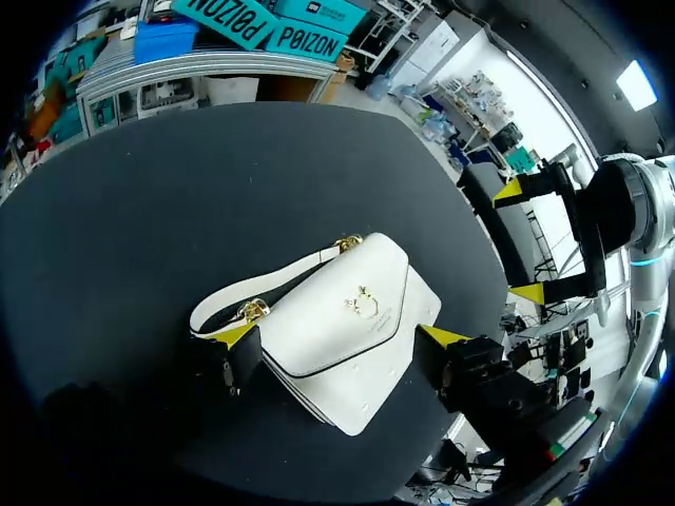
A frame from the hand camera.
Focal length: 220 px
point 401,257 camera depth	25.9 cm.
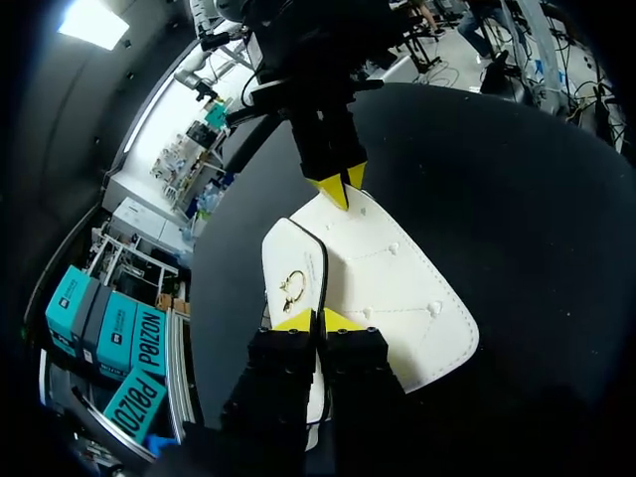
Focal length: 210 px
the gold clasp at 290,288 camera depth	15.4 cm.
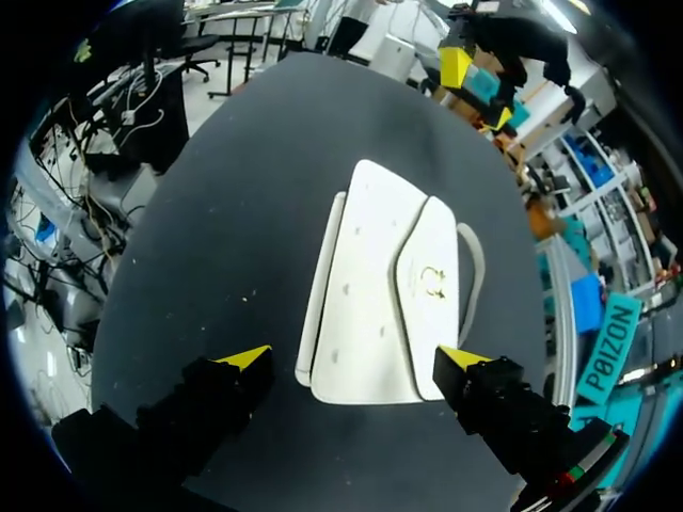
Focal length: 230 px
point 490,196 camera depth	39.3 cm.
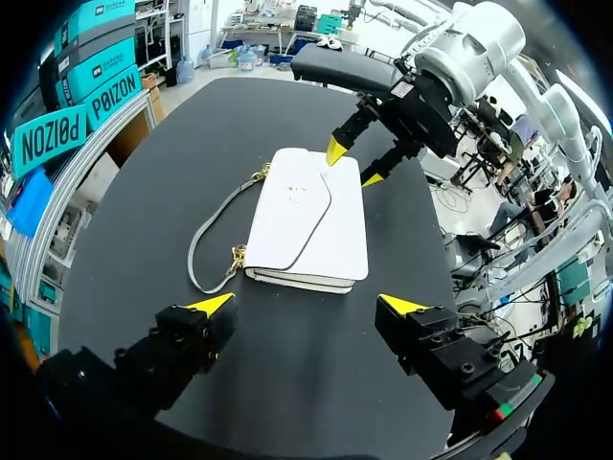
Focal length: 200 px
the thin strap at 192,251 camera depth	24.0 cm.
